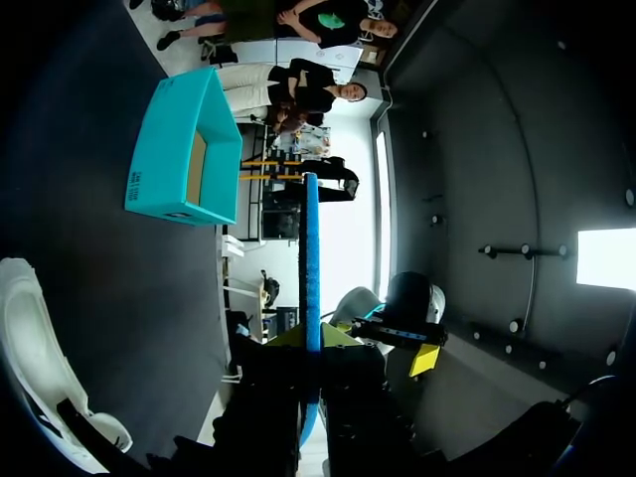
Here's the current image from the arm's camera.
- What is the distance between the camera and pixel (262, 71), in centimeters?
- Depth: 107.7cm.
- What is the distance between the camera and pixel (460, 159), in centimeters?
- Depth: 216.2cm.
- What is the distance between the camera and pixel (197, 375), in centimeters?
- Depth: 49.8cm.
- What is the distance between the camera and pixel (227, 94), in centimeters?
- Depth: 115.4cm.
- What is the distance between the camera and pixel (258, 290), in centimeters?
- Depth: 245.1cm.
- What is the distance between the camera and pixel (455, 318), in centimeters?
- Depth: 229.8cm.
